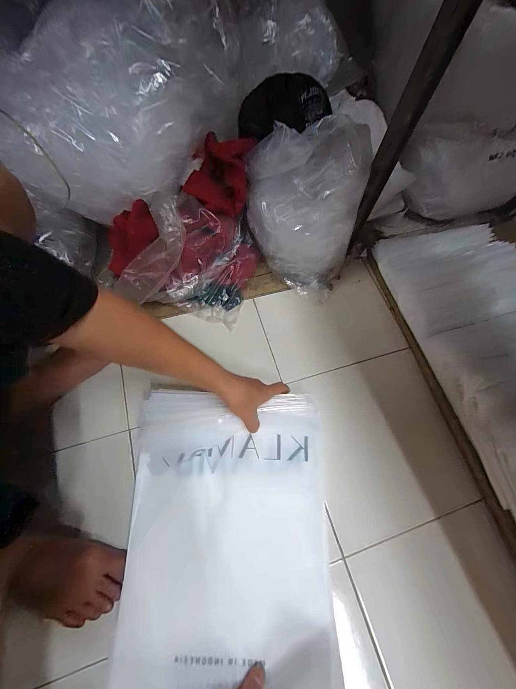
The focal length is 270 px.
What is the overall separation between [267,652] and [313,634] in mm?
68

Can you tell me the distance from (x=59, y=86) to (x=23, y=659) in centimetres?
81.4

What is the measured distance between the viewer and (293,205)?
0.48 meters

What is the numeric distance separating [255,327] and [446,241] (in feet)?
1.65

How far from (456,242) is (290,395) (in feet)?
1.80

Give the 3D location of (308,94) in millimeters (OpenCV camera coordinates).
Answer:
(95, -464, 499)

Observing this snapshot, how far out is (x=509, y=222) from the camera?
32.24 inches

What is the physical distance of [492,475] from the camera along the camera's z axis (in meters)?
0.46

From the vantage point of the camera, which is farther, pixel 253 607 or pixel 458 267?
pixel 458 267

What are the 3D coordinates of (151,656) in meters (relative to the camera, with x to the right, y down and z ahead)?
(-0.148, 0.433, 0.373)

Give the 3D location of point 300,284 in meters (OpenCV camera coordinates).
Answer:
(0.099, -0.140, 0.626)

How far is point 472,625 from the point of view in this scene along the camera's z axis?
0.51 metres

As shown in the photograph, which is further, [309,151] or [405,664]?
[405,664]

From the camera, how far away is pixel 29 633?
0.38 meters

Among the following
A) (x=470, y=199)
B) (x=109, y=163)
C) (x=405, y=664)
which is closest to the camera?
(x=109, y=163)

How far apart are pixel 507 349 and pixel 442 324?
115 millimetres

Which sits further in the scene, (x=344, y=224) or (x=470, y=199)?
(x=470, y=199)

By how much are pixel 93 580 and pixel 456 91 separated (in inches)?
41.20

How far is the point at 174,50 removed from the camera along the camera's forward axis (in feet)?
1.34

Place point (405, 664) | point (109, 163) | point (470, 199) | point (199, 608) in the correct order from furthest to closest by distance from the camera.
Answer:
point (470, 199) > point (405, 664) > point (109, 163) > point (199, 608)

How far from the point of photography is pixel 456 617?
1.745ft

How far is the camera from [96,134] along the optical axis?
42.2 centimetres

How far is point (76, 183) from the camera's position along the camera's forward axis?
1.555 feet
